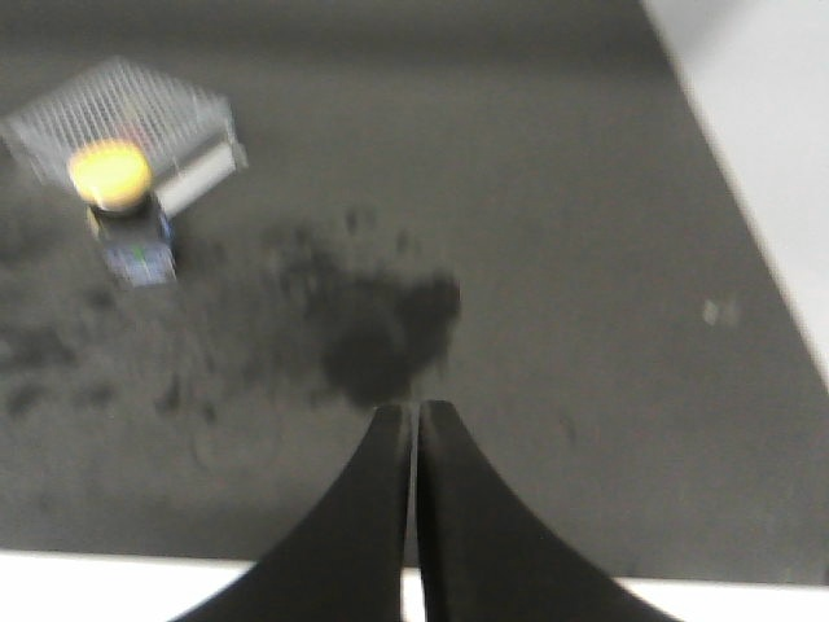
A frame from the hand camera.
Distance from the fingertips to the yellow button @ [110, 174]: 28.9 cm.
